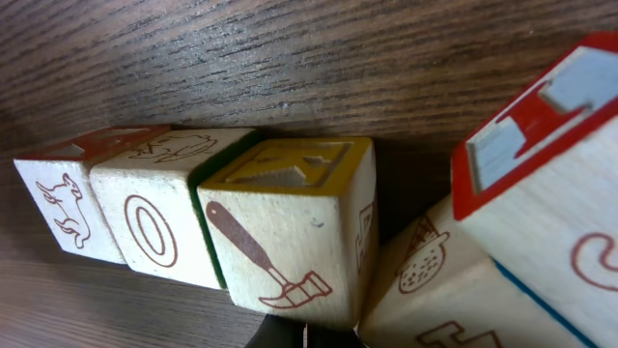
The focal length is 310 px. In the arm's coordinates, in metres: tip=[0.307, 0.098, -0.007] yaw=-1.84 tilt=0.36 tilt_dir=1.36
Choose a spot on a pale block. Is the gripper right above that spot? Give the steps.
Pale block: at (147, 180)
Where the gripper would land: (311, 276)
Offset right in the image ≈ -0.026 m
Offset up in the image ≈ 0.043 m
Image right, in the arm's axes = (cos(yaw), sin(yaw)) = (cos(-1.84), sin(-1.84)) = (-0.266, -0.964)
Image up, in the arm's axes = (-sin(yaw), cos(yaw)) = (0.964, -0.266)
Move = offset right × image right + offset up × image up = -0.026 × (-0.266, -0.964) + 0.043 × (0.964, -0.266) = (0.048, 0.014) m
New position = tip + move = (0.307, 0.098) + (0.048, 0.014) = (0.355, 0.112) m
Distance to move = √(0.048² + 0.014²) = 0.050 m
Lined up (within 0.02 m)? 0.050 ≥ 0.02, so no
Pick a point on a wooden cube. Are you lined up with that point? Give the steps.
Wooden cube: at (288, 199)
Where the gripper would land: (311, 276)
Offset right in the image ≈ 0.006 m (as if seen from straight overhead; perspective puts the point's pixel left of the landing spot)
Offset up in the image ≈ 0.045 m
Image right, in the arm's axes = (cos(yaw), sin(yaw)) = (cos(-1.84), sin(-1.84)) = (-0.266, -0.964)
Image up, in the arm's axes = (-sin(yaw), cos(yaw)) = (0.964, -0.266)
Move = offset right × image right + offset up × image up = 0.006 × (-0.266, -0.964) + 0.045 × (0.964, -0.266) = (0.042, -0.018) m
New position = tip + move = (0.307, 0.098) + (0.042, -0.018) = (0.349, 0.080) m
Distance to move = √(0.042² + (-0.018)²) = 0.046 m
Lined up (within 0.02 m)? 0.046 ≥ 0.02, so no
